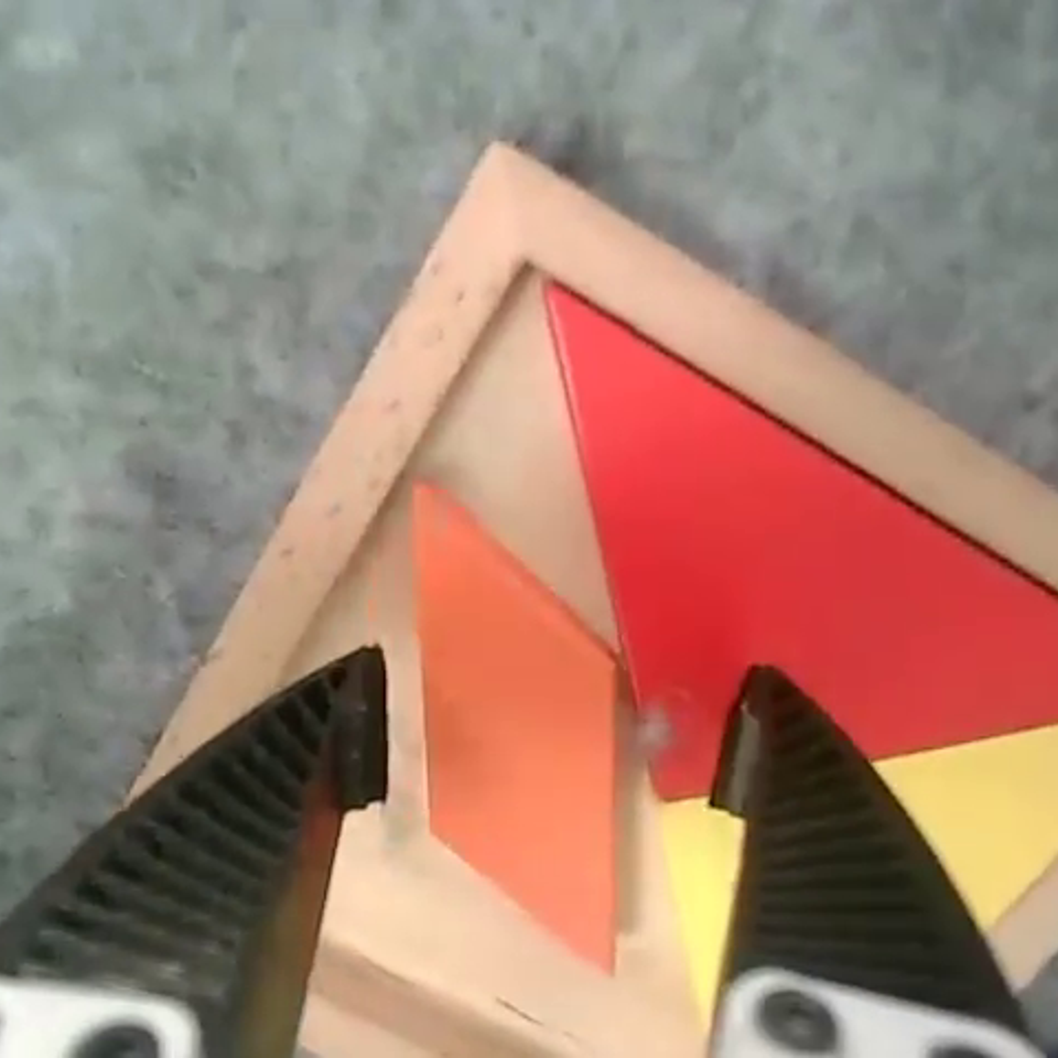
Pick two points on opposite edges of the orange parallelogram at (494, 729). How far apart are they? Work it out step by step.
Real size ≈ 2.6 cm
Opposite edges: (423, 734), (615, 721)
Apparent size = √((615 − 423)² + (734 − 721)²) = 192 px
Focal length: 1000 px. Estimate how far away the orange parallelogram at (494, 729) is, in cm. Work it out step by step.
Depth = focal length × real size / apparent size = 1000 × 2.6 / 192 = 13.5 cm
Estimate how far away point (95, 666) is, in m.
0.144
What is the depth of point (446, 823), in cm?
14.1
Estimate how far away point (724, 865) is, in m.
0.141
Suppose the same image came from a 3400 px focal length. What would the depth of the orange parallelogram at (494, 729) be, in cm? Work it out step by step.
Depth = focal length × real size / apparent size = 3400 × 2.6 / 192 = 46.0 cm
